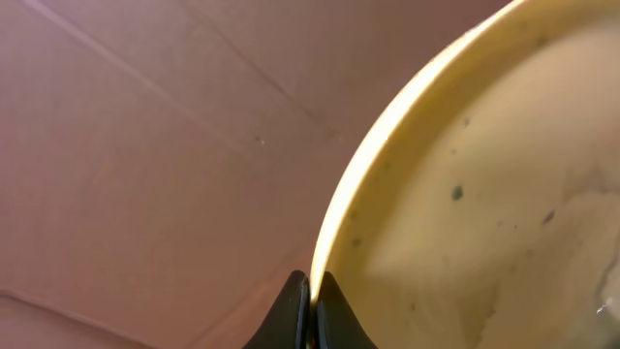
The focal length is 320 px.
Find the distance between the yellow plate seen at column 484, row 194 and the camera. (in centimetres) about 11.5 cm
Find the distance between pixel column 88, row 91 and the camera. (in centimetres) about 51.6 cm
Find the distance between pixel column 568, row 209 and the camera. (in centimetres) about 13.2 cm
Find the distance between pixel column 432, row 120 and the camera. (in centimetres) about 9.6 cm
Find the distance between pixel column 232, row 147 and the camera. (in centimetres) about 59.0 cm
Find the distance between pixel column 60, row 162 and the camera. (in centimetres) about 57.6 cm
